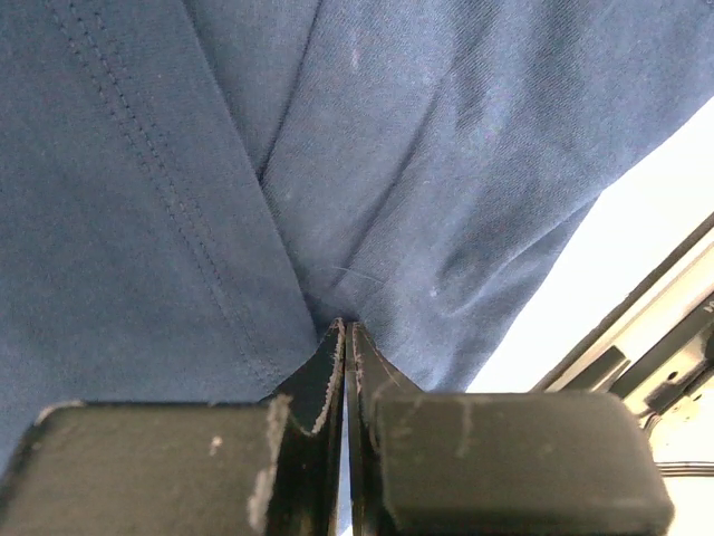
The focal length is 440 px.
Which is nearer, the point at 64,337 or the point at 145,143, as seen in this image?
the point at 145,143

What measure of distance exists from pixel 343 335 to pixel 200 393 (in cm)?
5.3

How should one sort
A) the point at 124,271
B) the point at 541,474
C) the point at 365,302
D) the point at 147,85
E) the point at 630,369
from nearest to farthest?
the point at 541,474 → the point at 147,85 → the point at 124,271 → the point at 365,302 → the point at 630,369

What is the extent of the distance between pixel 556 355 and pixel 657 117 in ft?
0.374

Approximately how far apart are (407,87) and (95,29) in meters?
0.064

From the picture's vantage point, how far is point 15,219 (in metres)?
0.097

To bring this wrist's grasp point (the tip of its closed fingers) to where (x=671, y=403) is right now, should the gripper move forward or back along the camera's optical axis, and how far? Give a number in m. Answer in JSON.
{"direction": "forward", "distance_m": 0.088}

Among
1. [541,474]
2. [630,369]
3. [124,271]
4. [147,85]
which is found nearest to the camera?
[541,474]

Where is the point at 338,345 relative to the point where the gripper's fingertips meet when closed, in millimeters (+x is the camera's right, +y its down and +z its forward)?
(-2, 2, -32)

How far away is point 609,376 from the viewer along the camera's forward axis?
22.1 centimetres

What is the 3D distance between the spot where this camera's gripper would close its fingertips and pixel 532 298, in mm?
75

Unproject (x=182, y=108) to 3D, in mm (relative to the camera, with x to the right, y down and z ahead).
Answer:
(-37, -34, 93)

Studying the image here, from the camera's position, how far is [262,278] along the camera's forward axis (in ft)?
0.395

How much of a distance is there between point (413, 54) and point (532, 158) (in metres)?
0.045

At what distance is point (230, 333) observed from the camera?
0.422 ft

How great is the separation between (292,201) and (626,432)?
9.1cm

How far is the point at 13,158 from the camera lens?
90 millimetres

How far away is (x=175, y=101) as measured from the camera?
0.091 metres

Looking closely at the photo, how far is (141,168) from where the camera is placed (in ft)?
0.319

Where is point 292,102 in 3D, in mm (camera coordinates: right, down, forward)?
(-14, -37, 96)

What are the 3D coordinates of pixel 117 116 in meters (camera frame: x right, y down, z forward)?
(-0.050, -0.032, 0.090)

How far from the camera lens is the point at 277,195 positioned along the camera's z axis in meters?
0.109

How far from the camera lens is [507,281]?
0.481 ft

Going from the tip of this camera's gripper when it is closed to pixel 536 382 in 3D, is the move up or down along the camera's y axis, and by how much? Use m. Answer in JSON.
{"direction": "down", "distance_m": 0.034}

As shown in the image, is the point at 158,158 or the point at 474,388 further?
the point at 474,388
